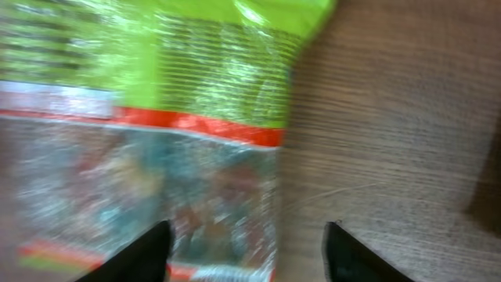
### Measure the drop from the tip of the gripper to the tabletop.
roughly 4.5 cm

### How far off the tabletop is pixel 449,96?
roughly 0.0 cm

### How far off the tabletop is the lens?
roughly 12.9 cm

